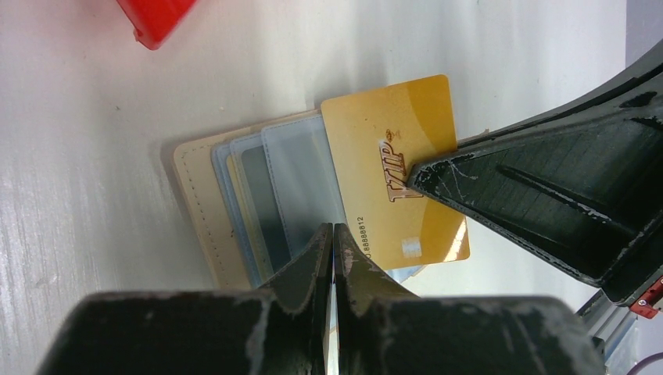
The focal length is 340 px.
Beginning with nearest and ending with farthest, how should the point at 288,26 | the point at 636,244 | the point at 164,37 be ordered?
the point at 164,37 < the point at 636,244 < the point at 288,26

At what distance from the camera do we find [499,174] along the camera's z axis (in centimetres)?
13.3

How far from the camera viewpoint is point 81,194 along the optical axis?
104 millimetres

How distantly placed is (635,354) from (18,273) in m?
0.776

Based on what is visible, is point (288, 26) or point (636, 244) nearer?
point (636, 244)

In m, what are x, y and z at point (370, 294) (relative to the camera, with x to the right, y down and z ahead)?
(0.007, 0.023, 0.074)

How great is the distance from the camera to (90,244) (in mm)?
106

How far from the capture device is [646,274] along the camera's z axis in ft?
0.362

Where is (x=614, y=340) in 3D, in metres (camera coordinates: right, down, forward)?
(0.383, 0.209, 0.461)

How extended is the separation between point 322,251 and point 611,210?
0.107m

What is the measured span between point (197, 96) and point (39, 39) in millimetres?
45

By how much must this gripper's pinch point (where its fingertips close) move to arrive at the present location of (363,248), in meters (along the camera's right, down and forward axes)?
(0.014, 0.010, 0.010)

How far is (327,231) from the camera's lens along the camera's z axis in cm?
13.0

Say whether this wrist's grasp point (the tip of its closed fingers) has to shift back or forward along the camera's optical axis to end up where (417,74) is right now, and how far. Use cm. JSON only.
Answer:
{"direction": "forward", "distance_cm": 4.8}

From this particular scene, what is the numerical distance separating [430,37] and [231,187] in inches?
6.04

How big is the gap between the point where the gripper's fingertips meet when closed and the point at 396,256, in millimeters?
35

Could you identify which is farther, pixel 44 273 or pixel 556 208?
pixel 556 208

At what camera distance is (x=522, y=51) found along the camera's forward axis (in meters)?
0.274

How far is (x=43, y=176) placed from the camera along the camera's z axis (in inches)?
3.88

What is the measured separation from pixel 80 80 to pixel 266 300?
10.9cm

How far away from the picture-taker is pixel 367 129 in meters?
0.142

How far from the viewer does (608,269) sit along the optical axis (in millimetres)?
120

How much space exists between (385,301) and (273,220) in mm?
107

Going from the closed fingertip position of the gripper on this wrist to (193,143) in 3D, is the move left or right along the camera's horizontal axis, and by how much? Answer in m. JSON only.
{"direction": "left", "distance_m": 0.050}

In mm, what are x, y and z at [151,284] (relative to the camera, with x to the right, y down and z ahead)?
(-65, 34, 117)

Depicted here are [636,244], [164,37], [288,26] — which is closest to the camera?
[164,37]

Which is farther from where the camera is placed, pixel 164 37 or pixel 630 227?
pixel 630 227
